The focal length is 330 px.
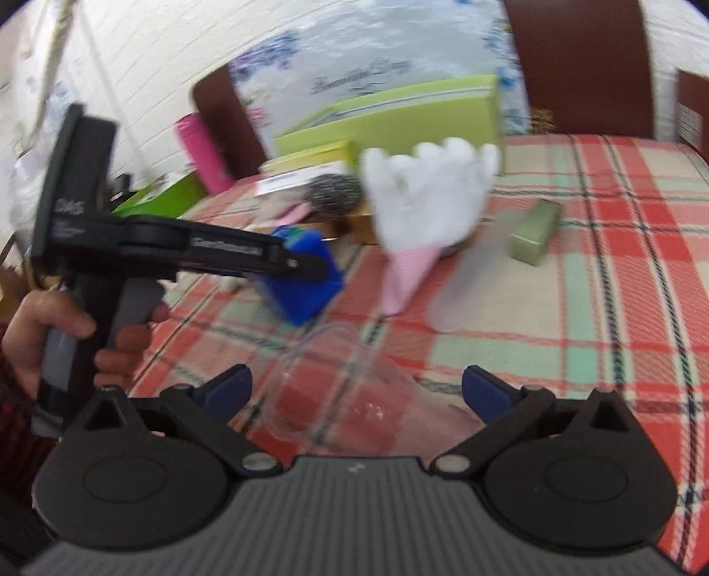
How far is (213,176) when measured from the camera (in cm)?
65.3

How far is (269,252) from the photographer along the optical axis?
16.2 centimetres

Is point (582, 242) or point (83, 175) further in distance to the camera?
point (582, 242)

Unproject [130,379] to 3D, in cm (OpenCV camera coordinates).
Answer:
(-13.6, 5.7, 16.1)

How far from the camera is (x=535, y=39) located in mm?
296

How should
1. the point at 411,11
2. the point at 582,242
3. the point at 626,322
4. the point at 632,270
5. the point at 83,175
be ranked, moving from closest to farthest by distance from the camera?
the point at 83,175 < the point at 626,322 < the point at 632,270 < the point at 582,242 < the point at 411,11

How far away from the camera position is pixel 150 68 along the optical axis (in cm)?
58.4

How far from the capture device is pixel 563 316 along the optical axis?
0.176 meters

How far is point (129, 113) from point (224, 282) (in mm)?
864

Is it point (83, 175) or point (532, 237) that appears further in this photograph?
point (532, 237)

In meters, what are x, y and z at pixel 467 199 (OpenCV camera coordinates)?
(0.081, -0.063, 0.222)

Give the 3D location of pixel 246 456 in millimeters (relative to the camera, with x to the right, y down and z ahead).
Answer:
(-22, 35, 58)

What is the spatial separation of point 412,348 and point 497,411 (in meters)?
0.104

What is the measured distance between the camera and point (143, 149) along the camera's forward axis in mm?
811

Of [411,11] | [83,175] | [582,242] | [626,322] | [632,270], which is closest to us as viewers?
[83,175]

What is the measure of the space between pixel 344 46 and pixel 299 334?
0.445m

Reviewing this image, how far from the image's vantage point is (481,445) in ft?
0.201

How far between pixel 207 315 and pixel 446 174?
0.252m

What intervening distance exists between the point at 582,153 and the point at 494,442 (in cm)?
38.7

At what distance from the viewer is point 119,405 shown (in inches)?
2.62

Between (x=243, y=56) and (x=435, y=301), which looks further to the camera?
(x=243, y=56)

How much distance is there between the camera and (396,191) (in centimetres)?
20.7

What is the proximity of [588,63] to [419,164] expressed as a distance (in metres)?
0.337
